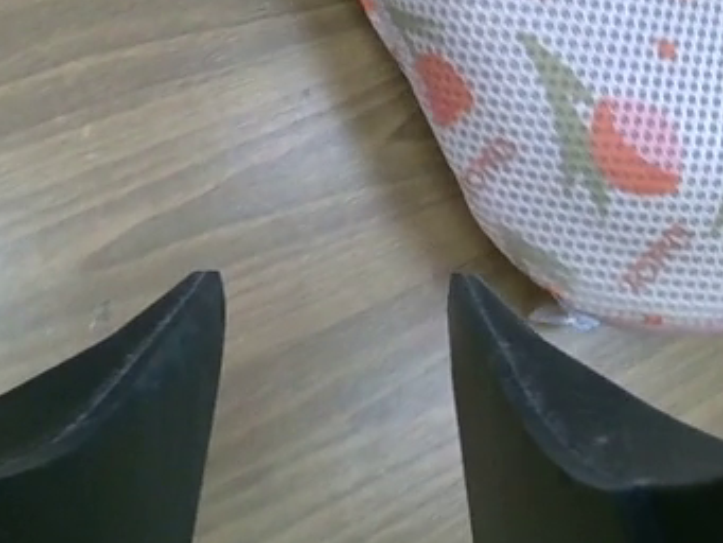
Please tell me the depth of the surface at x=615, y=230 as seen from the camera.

22.5 centimetres

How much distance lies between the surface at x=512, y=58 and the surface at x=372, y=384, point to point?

10.2 centimetres

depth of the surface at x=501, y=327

11.6 centimetres

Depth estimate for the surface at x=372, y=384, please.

24.9 centimetres

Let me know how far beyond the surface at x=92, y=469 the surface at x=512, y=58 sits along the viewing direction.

13.2 centimetres

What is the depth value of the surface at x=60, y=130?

22.7 centimetres

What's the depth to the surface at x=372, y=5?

24.1 centimetres

